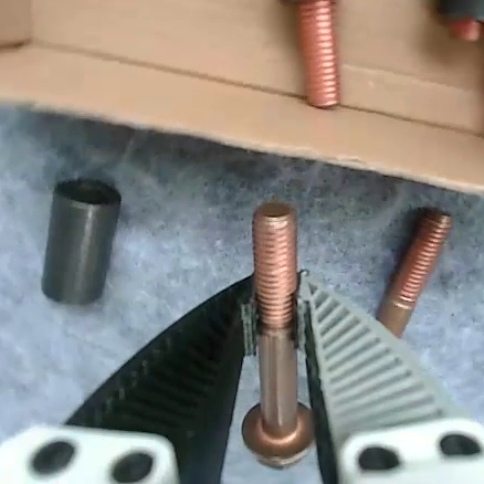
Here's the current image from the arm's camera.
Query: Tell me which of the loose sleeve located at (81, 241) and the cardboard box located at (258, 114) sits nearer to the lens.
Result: the cardboard box
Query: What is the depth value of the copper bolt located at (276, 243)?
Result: 11.0 cm
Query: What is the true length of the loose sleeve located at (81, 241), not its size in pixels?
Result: 3.6 cm
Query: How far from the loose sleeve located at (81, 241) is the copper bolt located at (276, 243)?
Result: 6.1 cm
